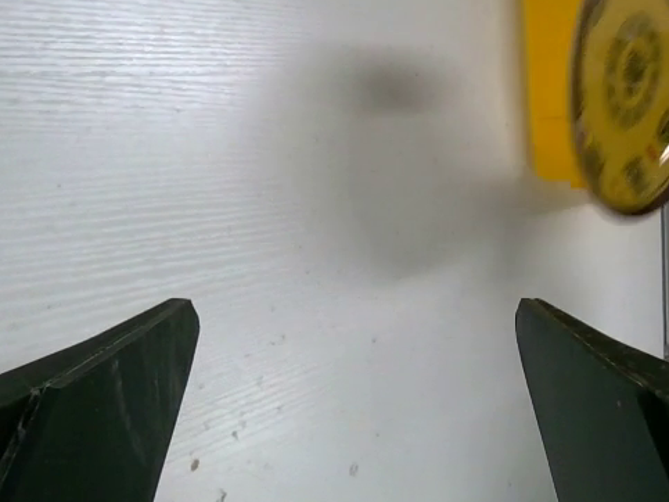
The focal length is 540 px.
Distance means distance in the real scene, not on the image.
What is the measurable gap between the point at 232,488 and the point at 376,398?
10.4 cm

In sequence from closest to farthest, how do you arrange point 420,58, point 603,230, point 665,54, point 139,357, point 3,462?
point 3,462, point 139,357, point 665,54, point 420,58, point 603,230

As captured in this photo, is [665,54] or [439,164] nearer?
[665,54]

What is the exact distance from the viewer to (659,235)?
0.588 m

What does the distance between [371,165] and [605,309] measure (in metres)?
0.329

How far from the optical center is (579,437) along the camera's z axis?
104 mm

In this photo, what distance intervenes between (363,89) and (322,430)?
20.7cm

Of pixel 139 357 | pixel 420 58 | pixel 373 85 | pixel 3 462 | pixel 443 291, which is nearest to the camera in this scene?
pixel 3 462

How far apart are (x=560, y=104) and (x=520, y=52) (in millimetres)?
55

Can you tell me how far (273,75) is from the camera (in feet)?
0.966

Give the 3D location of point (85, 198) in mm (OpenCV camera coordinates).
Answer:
(-108, -23, 244)

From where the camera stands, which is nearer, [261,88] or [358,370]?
[261,88]

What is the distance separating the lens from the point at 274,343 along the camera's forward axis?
30.3 centimetres

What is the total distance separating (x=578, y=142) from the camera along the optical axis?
10.56 inches

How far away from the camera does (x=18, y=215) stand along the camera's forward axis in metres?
0.230

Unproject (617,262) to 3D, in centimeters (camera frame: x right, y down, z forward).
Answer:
(28.8, 1.2, 53.1)

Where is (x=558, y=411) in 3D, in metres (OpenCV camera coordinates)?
(0.049, 0.035, 0.116)

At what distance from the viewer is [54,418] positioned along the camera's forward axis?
0.292 feet

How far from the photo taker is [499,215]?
1.357 ft

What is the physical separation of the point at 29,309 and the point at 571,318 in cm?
21.4

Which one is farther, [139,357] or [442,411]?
[442,411]

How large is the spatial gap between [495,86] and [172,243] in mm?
271

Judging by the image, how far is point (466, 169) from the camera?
38.9 centimetres
